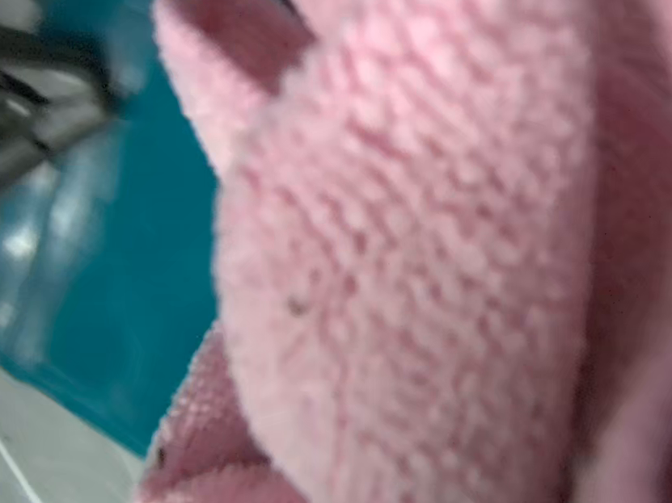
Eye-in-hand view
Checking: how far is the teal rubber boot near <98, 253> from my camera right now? The camera is 0.152 m from the teal rubber boot near <98, 253>.
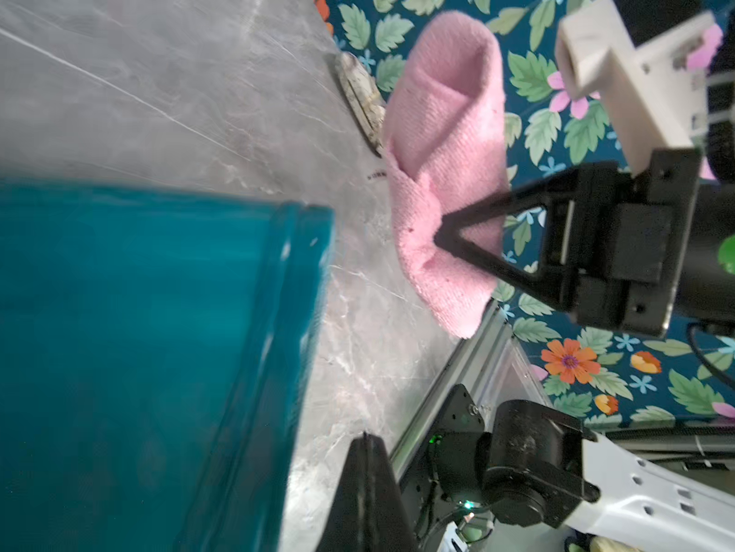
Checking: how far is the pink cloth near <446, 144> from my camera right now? The camera is 0.170 m from the pink cloth near <446, 144>.
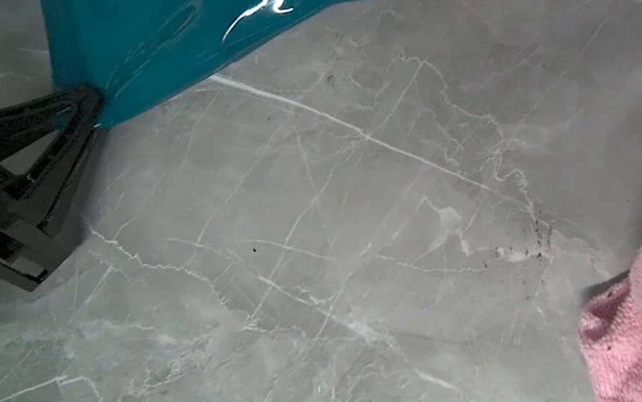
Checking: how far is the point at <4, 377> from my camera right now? The camera is 0.407 m from the point at <4, 377>.
